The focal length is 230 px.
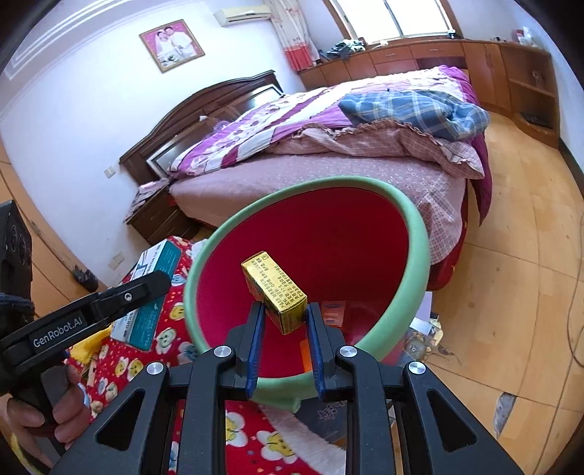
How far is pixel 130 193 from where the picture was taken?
166.2cm

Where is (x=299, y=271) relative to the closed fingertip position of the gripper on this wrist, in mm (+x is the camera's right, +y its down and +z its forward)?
(19, -2, 227)

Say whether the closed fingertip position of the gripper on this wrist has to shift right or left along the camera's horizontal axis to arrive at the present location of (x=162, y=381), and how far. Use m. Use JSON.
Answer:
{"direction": "left", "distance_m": 0.042}

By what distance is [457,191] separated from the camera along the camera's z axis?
0.375 m

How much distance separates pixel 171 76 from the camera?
1.551m

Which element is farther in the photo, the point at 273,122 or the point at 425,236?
the point at 273,122

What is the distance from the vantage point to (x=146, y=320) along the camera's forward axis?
13.0cm

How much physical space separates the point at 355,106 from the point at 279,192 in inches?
14.99

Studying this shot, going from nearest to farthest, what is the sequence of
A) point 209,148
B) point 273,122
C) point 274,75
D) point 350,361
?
point 350,361 → point 273,122 → point 209,148 → point 274,75

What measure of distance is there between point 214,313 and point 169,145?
207.7 cm

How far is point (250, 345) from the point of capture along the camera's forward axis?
8.1 cm

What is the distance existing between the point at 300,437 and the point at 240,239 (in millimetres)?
244

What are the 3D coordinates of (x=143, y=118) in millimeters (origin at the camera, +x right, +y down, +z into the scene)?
(-1359, -1238, 1539)

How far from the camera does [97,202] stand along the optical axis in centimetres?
145.4

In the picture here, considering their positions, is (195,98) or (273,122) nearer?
(273,122)

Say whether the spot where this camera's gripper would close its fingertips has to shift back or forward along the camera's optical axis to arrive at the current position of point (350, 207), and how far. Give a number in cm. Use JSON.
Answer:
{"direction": "forward", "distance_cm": 13.3}

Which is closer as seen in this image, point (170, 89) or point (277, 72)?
point (170, 89)

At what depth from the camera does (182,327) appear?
0.227 metres

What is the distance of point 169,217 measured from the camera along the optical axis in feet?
5.510

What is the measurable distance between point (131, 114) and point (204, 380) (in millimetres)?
2380

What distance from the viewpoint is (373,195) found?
0.219 metres

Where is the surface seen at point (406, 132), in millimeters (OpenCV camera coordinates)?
(245, -242, 371)

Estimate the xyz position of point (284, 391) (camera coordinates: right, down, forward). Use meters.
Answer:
(-0.002, 0.093, 0.128)

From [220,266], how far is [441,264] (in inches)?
19.01

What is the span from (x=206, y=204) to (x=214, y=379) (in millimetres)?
1210

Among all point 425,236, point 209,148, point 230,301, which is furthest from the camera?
point 209,148

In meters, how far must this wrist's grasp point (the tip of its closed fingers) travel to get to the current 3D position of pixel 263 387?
0.059
